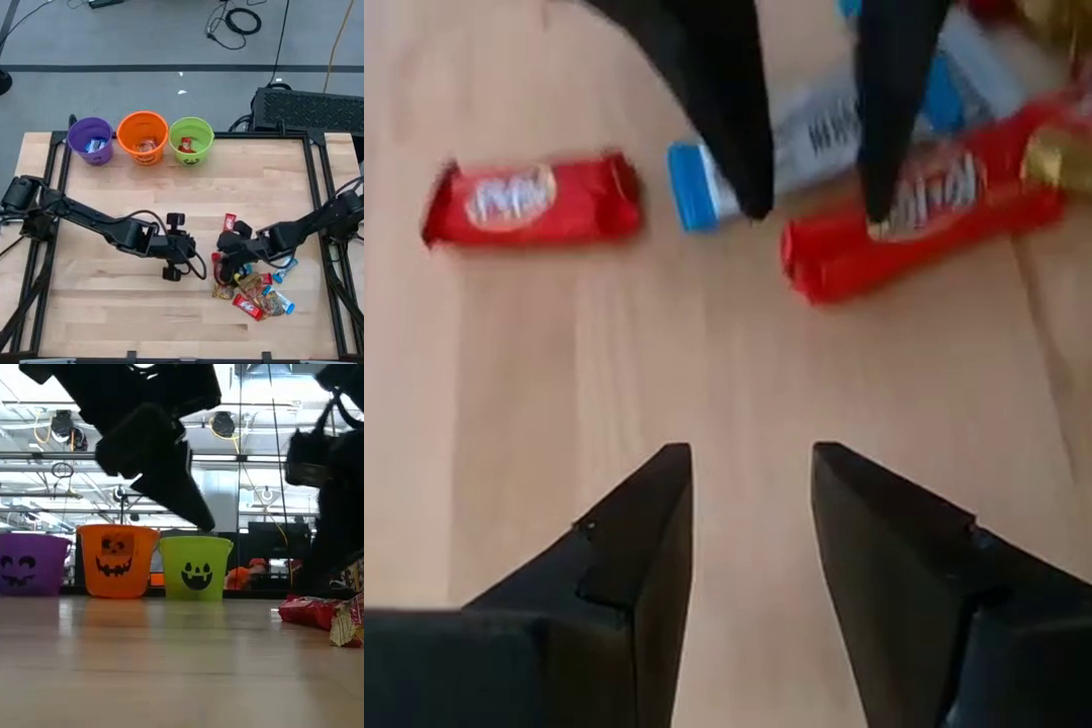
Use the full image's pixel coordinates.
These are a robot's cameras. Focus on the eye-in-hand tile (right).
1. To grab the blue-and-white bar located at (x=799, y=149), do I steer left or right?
Right.
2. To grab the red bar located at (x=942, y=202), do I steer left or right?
Right.
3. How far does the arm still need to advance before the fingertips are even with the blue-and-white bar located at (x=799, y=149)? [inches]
4.8 inches.
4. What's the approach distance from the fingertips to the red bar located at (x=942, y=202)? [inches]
3.5 inches.
